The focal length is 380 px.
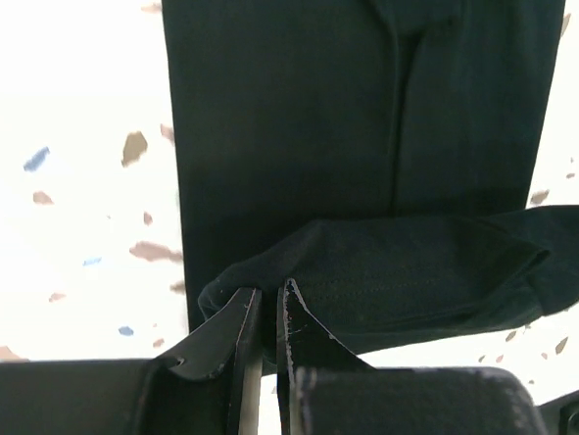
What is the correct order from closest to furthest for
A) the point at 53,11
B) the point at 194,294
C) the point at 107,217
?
the point at 53,11 < the point at 107,217 < the point at 194,294

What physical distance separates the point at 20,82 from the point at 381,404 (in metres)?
0.214

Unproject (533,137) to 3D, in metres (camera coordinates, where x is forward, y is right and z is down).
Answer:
(0.269, 0.174, -0.057)

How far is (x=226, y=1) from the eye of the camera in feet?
0.625

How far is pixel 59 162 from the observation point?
0.630ft

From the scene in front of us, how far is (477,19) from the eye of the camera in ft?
0.762

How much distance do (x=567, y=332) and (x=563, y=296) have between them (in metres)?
0.199

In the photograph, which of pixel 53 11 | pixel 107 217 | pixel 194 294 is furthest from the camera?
pixel 194 294

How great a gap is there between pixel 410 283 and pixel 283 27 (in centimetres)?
14.8

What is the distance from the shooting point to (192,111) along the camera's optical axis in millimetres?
202

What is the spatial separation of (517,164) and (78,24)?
283 millimetres

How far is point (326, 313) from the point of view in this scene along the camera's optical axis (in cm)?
17.8

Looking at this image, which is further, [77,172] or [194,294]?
[194,294]

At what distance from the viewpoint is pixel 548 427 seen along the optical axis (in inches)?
14.78

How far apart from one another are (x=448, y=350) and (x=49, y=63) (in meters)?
0.328

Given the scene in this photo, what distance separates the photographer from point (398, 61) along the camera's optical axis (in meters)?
0.226

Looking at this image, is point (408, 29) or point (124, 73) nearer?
point (124, 73)

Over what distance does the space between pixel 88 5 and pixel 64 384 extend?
199mm

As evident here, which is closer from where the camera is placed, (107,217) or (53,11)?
(53,11)

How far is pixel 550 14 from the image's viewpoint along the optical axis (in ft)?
0.807

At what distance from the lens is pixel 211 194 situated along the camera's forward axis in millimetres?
216

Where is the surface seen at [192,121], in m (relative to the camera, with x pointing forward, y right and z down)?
(0.203, -0.052, -0.051)

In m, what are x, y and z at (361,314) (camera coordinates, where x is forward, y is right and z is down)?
(0.184, 0.035, 0.047)
